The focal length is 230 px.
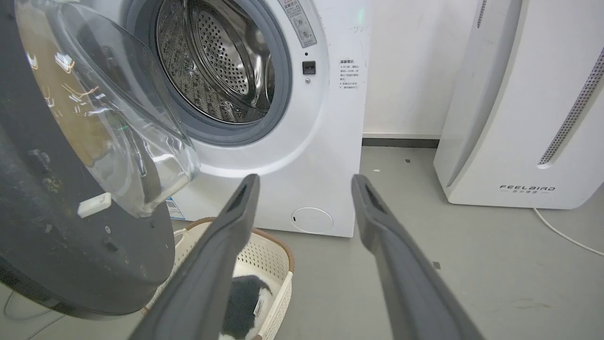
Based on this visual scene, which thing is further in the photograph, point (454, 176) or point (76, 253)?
point (454, 176)

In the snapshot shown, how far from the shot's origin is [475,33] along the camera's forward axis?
1.835ft

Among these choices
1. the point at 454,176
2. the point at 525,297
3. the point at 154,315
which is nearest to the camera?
the point at 154,315

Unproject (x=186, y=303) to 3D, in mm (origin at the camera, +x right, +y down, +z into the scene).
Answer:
(-29, 35, 58)

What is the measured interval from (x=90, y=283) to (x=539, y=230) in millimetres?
959

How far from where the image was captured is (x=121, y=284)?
192mm

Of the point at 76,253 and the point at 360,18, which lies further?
the point at 360,18

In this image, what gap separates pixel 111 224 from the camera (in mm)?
196

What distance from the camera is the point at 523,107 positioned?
1.610 ft

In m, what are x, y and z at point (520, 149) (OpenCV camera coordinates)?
(0.544, -0.043, 0.553)

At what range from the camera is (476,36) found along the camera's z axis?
0.555 meters

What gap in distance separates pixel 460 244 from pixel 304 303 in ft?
1.489

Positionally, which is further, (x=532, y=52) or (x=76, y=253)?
(x=532, y=52)

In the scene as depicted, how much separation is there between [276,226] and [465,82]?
65.6 cm

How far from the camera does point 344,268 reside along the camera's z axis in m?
0.612

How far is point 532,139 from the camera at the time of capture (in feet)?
1.738

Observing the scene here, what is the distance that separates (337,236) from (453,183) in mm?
386

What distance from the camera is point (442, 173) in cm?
77.6

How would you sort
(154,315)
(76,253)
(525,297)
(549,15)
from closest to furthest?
(154,315) → (76,253) → (549,15) → (525,297)

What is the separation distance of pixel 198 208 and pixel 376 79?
753 mm

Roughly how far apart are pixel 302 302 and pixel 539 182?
70.8 cm

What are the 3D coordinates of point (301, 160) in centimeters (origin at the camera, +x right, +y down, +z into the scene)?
(0.2, -1.4, 50.6)

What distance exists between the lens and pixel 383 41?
774 millimetres
